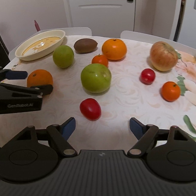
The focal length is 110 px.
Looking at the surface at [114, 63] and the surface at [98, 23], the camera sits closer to the surface at [114, 63].
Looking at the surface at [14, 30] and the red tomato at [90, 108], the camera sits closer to the red tomato at [90, 108].
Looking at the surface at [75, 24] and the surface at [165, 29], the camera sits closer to the surface at [165, 29].
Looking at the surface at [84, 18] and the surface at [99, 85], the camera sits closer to the surface at [99, 85].
